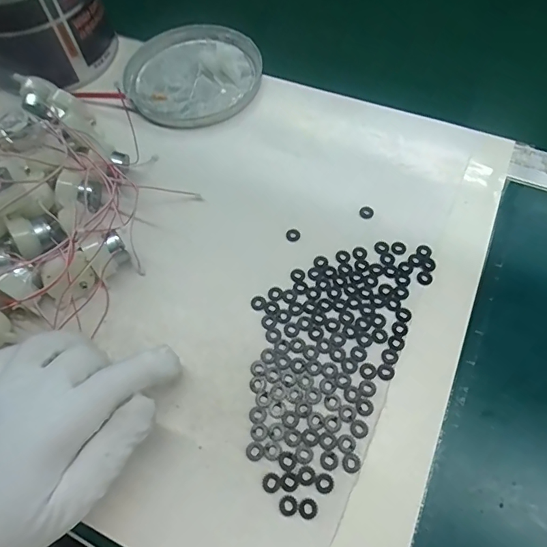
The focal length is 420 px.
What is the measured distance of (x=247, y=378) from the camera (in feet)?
0.895

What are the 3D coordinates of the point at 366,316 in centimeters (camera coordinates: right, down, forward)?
(6.3, 2.9, 28.9)

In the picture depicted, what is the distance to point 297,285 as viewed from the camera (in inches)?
11.85

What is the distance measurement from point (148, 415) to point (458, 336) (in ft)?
0.656

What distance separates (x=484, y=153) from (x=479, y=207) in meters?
0.056

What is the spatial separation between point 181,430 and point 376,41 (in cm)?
96.4

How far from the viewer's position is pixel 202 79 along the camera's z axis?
0.411 meters

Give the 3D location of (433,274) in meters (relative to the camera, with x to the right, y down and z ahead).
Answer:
(0.114, 0.001, 0.301)

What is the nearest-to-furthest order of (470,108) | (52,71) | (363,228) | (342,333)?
(342,333)
(363,228)
(52,71)
(470,108)

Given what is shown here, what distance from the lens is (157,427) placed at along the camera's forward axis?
0.848 feet

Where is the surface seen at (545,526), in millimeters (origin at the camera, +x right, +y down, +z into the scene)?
(146, 136, 228)

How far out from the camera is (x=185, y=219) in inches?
13.02

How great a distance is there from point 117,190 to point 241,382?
6.68 inches

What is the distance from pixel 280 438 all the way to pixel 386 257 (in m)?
0.147

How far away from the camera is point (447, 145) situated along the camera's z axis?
0.355 m

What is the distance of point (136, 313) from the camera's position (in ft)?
0.974

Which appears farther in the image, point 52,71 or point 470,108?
point 470,108

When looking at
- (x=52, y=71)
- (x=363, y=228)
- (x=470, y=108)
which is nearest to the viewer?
(x=363, y=228)

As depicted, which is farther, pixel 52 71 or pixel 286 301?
pixel 52 71

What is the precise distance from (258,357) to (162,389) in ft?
0.212

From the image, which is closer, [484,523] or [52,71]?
[484,523]

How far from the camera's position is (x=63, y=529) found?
216mm

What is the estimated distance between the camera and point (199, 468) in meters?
0.246
